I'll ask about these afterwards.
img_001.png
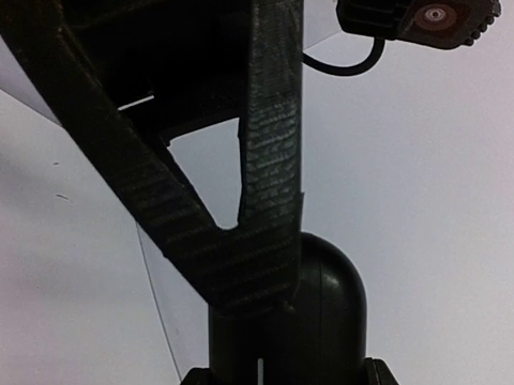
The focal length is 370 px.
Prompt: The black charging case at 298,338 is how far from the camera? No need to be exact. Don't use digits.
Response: Seventy-seven millimetres.

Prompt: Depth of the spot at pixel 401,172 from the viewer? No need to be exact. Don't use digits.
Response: Five hundred forty-three millimetres.

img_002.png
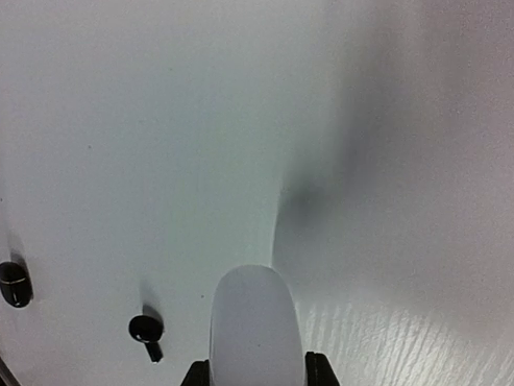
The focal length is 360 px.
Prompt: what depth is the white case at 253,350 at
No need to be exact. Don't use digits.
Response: Seventy-five millimetres.

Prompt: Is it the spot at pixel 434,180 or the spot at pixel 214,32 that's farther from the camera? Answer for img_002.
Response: The spot at pixel 214,32.

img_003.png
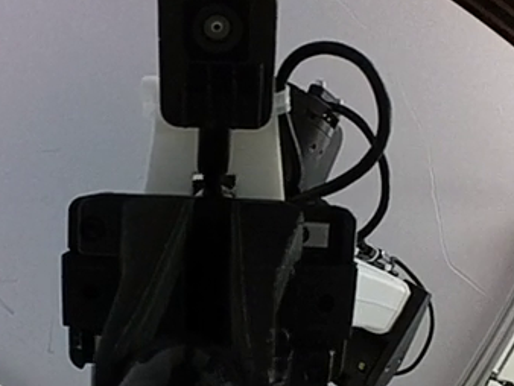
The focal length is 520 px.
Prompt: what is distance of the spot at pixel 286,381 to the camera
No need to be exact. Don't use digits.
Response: One hundred sixty-one millimetres.

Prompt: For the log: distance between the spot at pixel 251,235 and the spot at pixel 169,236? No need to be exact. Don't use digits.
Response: Twenty-two millimetres.

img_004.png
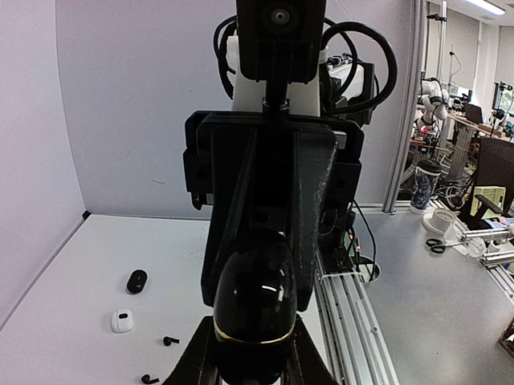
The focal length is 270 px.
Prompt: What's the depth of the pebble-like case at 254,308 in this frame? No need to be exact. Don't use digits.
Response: Sixty-three millimetres.

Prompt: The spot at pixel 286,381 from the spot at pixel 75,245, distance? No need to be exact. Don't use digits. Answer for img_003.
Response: Eighty-four millimetres.

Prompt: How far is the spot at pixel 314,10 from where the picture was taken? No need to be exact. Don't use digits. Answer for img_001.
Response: Six hundred ten millimetres.

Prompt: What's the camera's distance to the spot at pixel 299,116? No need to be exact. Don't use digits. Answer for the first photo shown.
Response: Sixty-two millimetres.

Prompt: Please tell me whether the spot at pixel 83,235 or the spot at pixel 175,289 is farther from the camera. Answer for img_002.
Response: The spot at pixel 83,235.

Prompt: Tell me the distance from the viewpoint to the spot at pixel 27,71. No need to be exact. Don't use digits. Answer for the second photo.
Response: Two hundred thirty-four millimetres.

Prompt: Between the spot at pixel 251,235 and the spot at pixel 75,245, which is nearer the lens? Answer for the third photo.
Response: The spot at pixel 251,235.

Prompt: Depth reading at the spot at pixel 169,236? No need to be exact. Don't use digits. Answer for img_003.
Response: One hundred thirty-five millimetres.

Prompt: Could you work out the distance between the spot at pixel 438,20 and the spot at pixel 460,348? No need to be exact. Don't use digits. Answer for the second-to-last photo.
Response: Five hundred fifty-eight millimetres.

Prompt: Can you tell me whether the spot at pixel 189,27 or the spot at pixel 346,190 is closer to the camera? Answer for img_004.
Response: The spot at pixel 346,190.

